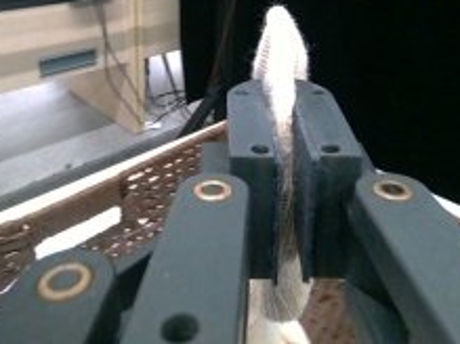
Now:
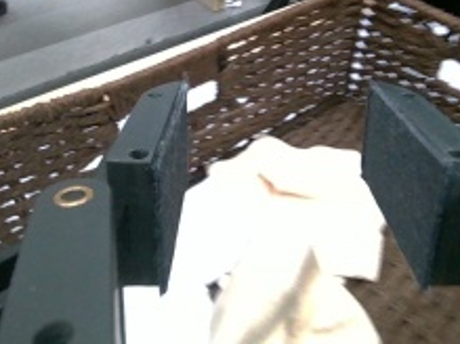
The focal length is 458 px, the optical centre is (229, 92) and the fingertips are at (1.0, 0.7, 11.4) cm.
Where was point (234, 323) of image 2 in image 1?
out of view
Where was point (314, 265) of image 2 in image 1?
out of view
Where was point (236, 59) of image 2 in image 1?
[136, 188]
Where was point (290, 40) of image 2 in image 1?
[181, 169]
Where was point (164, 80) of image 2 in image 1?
[75, 209]
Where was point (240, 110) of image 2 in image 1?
[141, 229]
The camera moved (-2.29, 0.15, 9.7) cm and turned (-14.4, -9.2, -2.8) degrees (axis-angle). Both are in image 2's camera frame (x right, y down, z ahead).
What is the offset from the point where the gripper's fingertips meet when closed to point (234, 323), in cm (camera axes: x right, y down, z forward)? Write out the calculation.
Same point in image 1: out of view, so can't triangulate
Estimated depth ≈ 21.7 cm
Right of the camera = (x - centre x) × depth / focal length = (234 - 229) × 21.7 / 458 = 0.2 cm
Down from the camera = (y - centre y) × depth / focal length = (323 - 92) × 21.7 / 458 = 10.9 cm
Offset = (right, down, depth) - fingertips = (0.2, 10.9, 21.7) - (1.0, 0.7, 11.4) = (-0.8, 10.2, 10.3) cm
Between the fingers? no
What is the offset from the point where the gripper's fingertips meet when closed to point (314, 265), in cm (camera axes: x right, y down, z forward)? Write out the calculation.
Same point in image 1: out of view, so can't triangulate
Estimated depth ≈ 25.3 cm
Right of the camera = (x - centre x) × depth / focal length = (314 - 229) × 25.3 / 458 = 4.7 cm
Down from the camera = (y - centre y) × depth / focal length = (265 - 92) × 25.3 / 458 = 9.6 cm
Offset = (right, down, depth) - fingertips = (4.7, 9.6, 25.3) - (1.0, 0.7, 11.4) = (3.7, 8.9, 13.9) cm
Between the fingers? no
